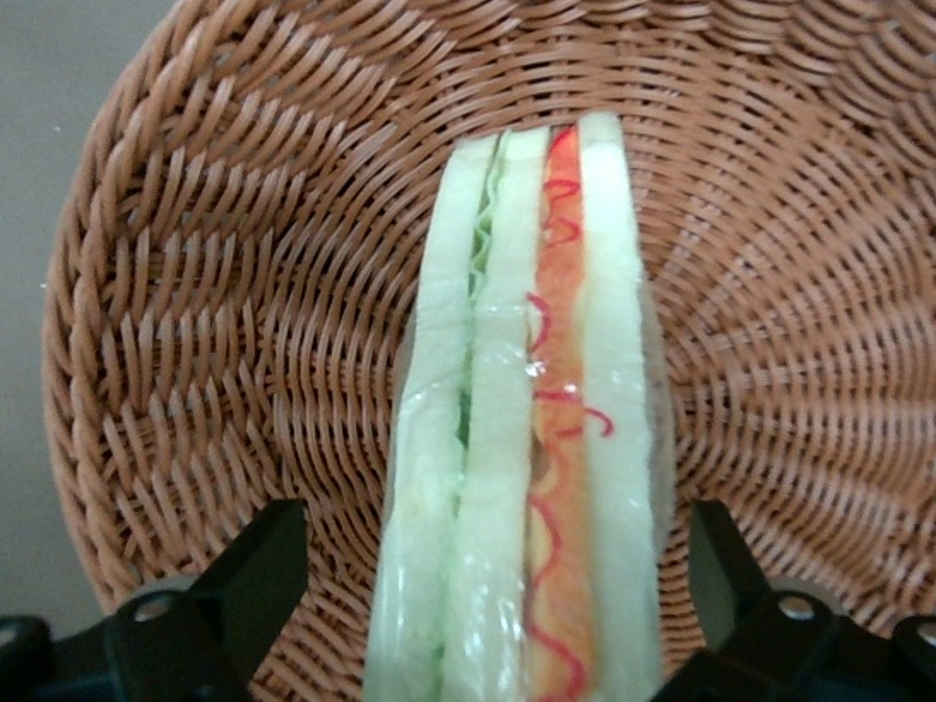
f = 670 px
Question: With depth held fixed, what translation aligns the gripper with the wrapped sandwich seen at (533, 396), in centimeters? Return JSON. Positive means right and down.
Answer: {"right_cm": 0.8, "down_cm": -3.9}

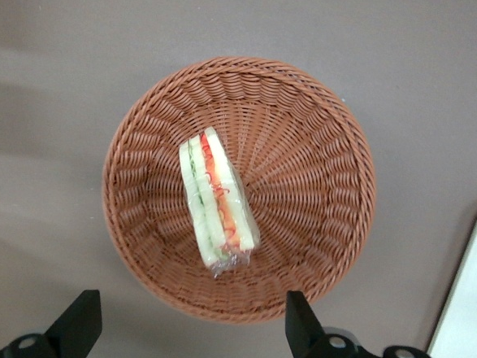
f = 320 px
Question: With depth held fixed, what translation aligns the gripper with the basket seen at (314, 198), in centimeters? Return JSON. Count right and down as positive.
Answer: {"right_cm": 12.7, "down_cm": -1.2}

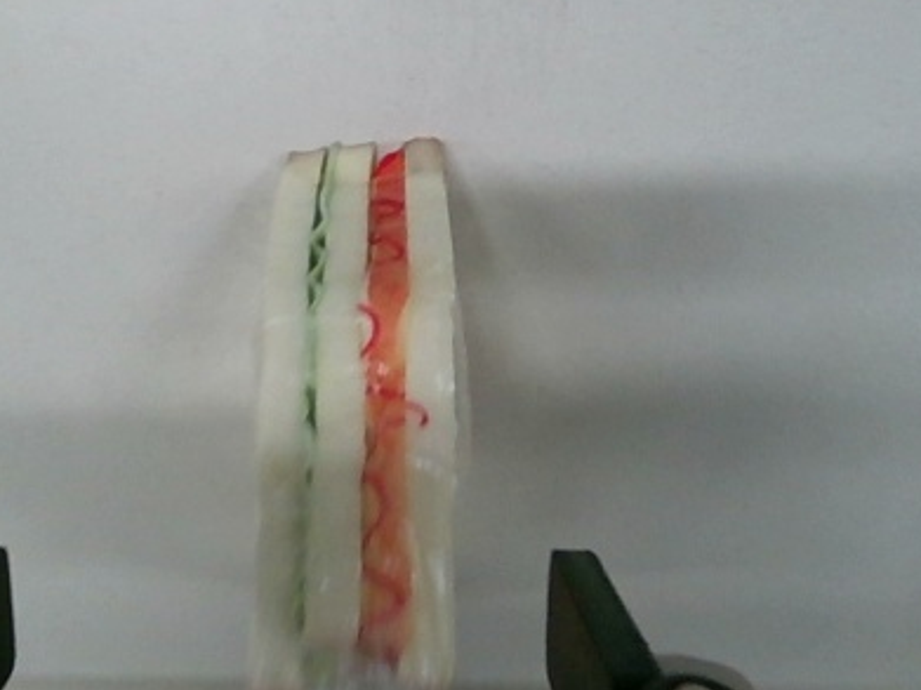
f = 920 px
Question: With depth held fixed, what translation aligns the gripper with the tray seen at (20, 281), in centimeters? Return JSON. Count right and down as positive.
Answer: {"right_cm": -9.4, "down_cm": -2.7}

